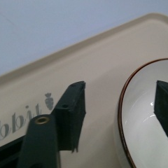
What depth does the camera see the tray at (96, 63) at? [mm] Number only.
196

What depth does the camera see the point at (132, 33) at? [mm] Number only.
238

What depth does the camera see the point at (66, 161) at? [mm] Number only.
132

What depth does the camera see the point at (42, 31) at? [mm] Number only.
227

